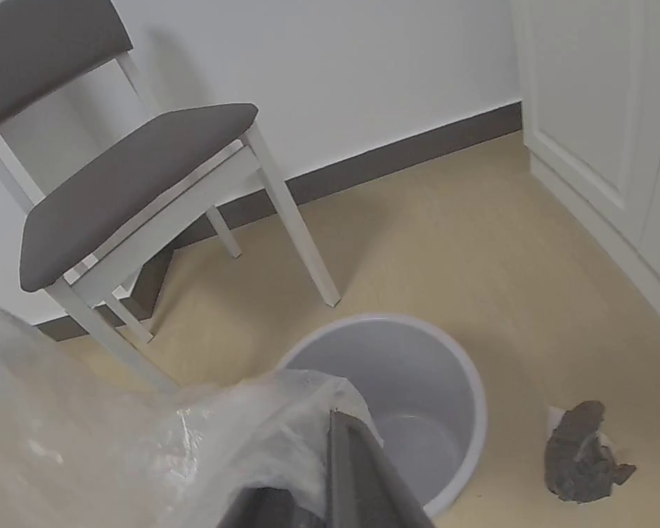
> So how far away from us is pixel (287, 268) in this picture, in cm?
89.6 centimeters
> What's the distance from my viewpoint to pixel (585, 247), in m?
0.638 meters
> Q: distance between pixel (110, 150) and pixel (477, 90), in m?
0.911 meters
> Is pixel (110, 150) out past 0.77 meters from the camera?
nope
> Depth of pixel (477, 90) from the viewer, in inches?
34.8 inches
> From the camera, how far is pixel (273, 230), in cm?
102.7 centimeters
